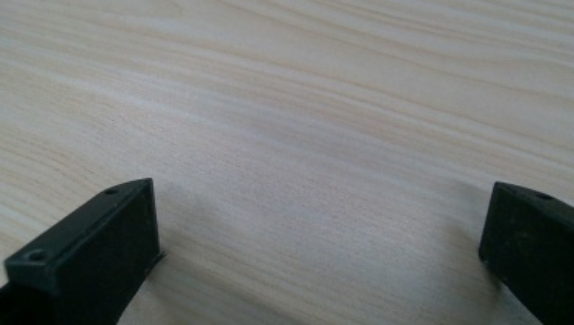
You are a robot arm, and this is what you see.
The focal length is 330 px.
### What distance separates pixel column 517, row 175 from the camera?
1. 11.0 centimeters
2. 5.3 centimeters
1. 11.0 centimeters

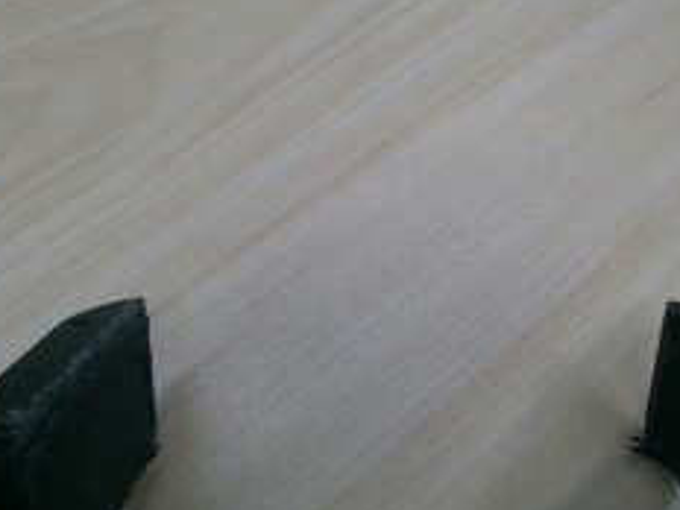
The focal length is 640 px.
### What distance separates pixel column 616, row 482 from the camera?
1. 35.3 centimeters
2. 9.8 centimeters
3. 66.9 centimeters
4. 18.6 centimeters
2. 9.8 centimeters

